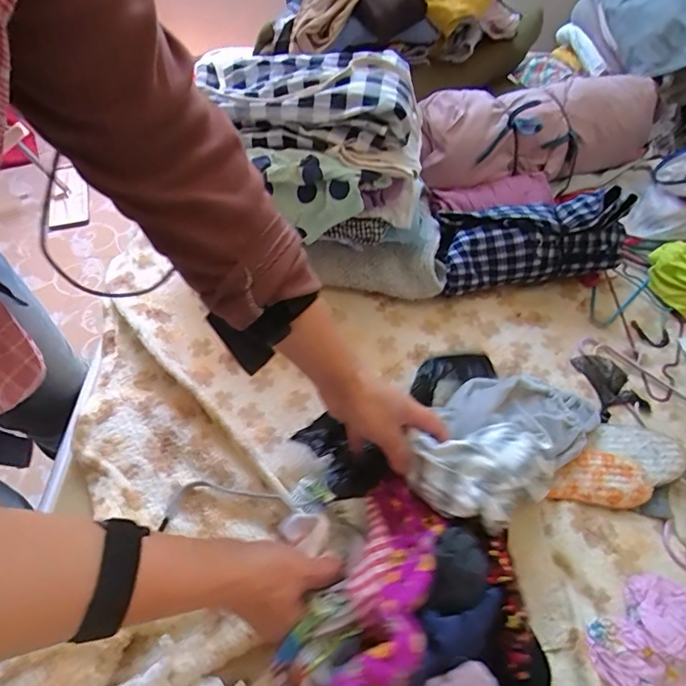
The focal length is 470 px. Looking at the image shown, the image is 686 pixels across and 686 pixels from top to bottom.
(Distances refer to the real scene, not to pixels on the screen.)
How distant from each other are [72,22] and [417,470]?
0.42 m

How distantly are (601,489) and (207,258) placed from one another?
482mm

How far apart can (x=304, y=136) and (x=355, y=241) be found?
14.8cm

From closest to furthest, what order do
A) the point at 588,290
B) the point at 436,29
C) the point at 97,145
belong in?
1. the point at 97,145
2. the point at 588,290
3. the point at 436,29

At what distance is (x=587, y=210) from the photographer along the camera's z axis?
65.5 centimetres

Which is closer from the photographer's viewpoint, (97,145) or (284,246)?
(97,145)

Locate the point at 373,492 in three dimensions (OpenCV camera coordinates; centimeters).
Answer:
(3.2, 15.3, 48.3)

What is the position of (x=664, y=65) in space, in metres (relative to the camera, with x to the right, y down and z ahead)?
(0.575, -0.496, 0.840)

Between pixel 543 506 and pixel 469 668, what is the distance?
24.4cm

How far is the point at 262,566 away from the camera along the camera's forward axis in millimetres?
349

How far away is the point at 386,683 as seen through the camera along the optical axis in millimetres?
310

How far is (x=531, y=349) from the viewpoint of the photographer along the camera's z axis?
2.131ft

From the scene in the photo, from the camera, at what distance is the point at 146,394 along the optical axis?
23.84 inches

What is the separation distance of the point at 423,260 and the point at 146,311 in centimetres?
40.2

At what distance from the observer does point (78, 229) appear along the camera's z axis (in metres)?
1.48

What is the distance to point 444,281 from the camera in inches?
26.63

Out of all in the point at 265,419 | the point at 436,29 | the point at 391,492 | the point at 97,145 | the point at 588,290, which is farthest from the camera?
the point at 436,29

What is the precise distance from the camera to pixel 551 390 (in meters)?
0.58

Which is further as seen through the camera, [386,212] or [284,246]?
[386,212]

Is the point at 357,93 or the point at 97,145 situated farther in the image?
the point at 357,93

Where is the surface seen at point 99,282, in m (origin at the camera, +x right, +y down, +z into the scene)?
(-0.722, -0.180, 1.393)

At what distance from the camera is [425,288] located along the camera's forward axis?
2.225ft

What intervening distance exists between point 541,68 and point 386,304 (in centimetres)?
74.7
